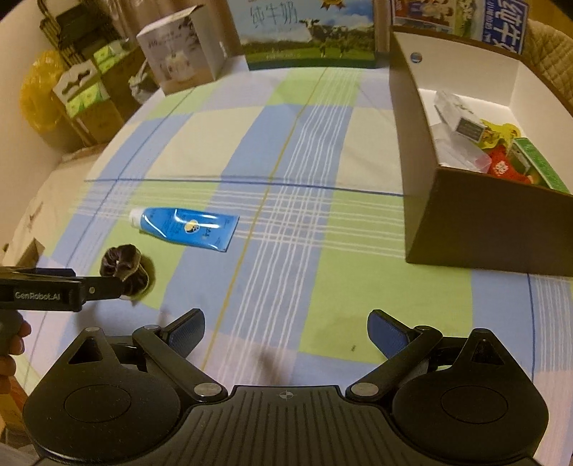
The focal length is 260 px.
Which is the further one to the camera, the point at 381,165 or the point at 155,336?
the point at 381,165

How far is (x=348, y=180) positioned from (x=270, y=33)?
1.247ft

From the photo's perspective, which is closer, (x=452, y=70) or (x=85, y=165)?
(x=452, y=70)

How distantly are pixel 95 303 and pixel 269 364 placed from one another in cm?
23.1

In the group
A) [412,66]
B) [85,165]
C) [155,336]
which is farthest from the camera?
[85,165]

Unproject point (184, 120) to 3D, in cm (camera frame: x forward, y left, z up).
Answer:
(43.3, 18.9, 23.7)

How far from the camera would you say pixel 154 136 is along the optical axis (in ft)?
1.41

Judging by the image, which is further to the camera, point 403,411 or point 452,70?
point 452,70

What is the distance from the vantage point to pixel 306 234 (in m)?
0.26

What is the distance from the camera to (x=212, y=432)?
43 millimetres

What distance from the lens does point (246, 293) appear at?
241 mm

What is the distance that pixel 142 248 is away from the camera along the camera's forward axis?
295 millimetres

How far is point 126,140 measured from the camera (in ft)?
1.48

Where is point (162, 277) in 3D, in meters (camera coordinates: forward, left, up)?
(0.268, 0.134, -0.031)

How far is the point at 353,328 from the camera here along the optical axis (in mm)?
207

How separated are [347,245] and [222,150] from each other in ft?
0.76

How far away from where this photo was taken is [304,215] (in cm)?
27.4

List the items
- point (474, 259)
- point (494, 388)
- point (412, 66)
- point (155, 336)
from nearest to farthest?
1. point (494, 388)
2. point (155, 336)
3. point (474, 259)
4. point (412, 66)

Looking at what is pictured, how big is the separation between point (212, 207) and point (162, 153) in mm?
184

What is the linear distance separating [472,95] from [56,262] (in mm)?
766

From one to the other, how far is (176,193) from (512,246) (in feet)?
1.25

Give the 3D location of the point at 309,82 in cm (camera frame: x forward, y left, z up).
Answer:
(42.2, -4.3, 30.3)

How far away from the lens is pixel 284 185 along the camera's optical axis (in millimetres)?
301
